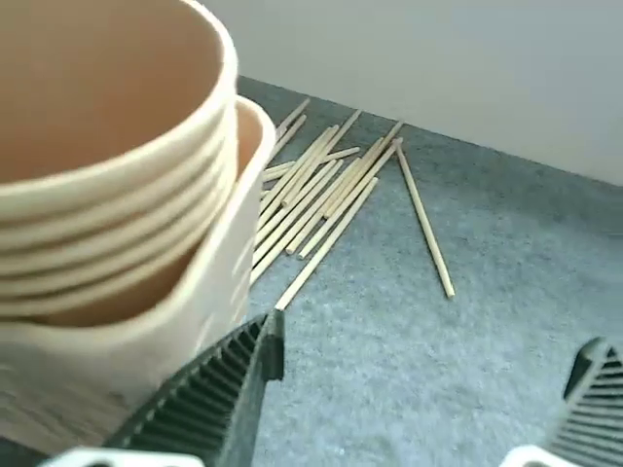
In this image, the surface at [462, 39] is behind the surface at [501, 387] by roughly 16.2 centimeters.
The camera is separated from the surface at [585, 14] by 38.4 centimeters.
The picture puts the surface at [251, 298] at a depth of 27.8 centimeters.
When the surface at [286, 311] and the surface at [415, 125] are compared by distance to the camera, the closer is the surface at [286, 311].
